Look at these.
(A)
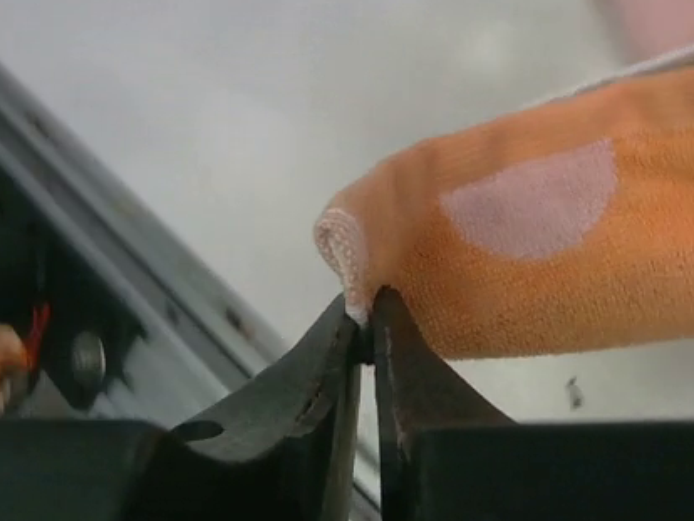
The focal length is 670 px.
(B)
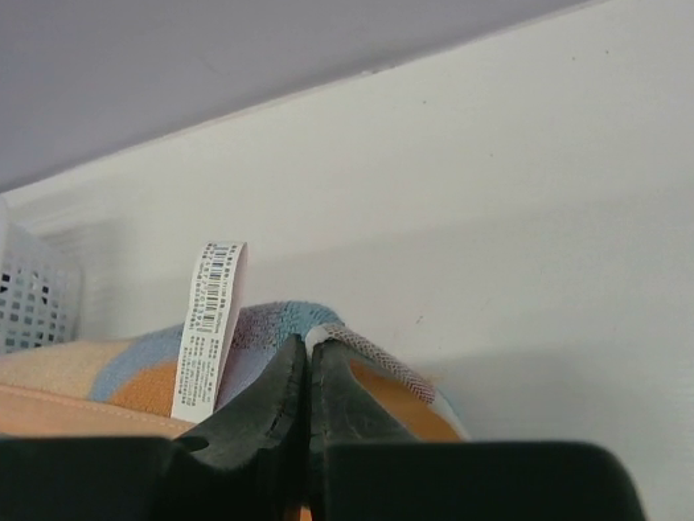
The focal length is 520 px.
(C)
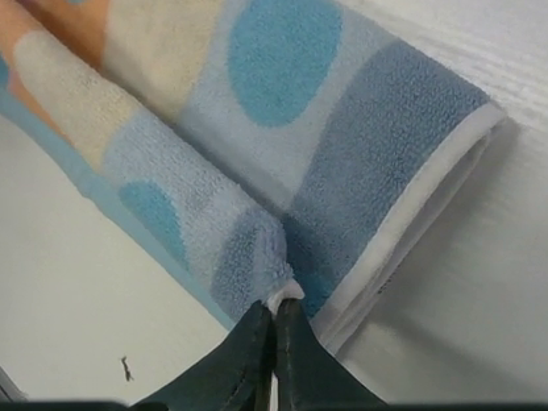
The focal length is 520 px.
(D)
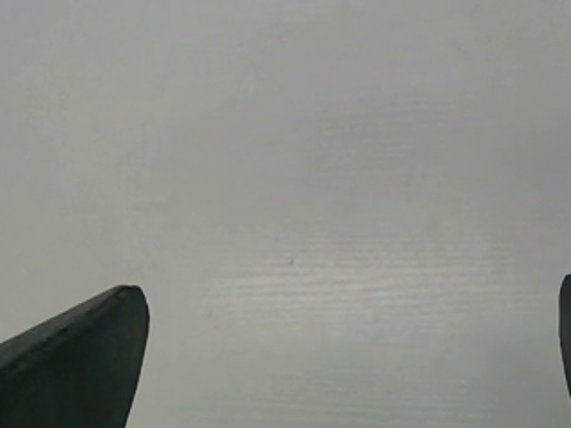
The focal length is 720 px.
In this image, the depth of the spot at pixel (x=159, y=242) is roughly 37 cm.
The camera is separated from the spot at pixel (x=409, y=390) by 30 cm.
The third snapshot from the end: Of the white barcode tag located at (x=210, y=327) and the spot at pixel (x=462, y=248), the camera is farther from the spot at pixel (x=462, y=248).
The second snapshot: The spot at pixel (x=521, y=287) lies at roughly 31 cm from the camera.
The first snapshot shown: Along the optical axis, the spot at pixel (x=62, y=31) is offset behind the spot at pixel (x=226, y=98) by 8 cm.
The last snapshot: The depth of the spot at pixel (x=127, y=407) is 14 cm.
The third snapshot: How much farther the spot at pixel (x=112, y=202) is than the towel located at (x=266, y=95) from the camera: 6 cm.
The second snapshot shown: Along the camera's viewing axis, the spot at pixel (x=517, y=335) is 30 cm out.
